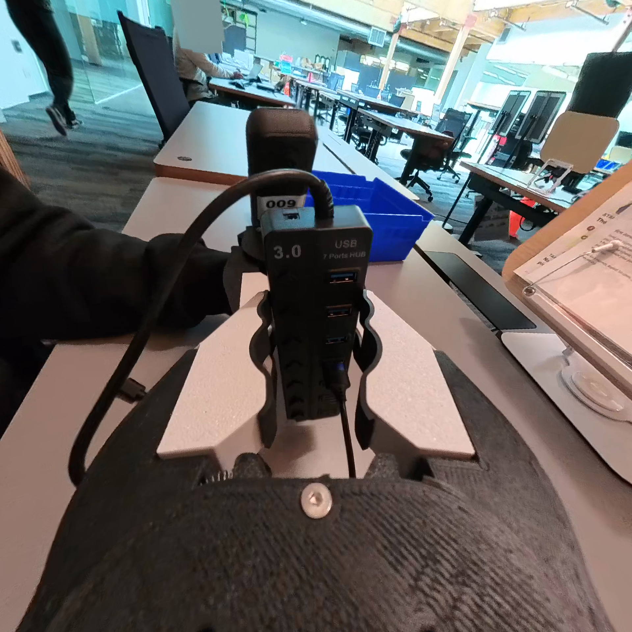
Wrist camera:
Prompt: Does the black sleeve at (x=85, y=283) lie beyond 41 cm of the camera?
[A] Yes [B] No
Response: B

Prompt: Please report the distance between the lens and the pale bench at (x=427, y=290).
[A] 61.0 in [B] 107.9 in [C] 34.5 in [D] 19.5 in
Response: D

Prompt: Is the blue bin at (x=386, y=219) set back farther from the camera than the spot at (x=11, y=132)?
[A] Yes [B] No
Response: B

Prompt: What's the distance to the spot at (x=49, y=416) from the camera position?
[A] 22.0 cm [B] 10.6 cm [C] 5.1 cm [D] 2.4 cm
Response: A

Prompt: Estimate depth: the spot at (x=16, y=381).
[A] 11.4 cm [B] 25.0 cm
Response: B

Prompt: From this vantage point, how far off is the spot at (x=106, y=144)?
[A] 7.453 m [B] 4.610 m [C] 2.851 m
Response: C

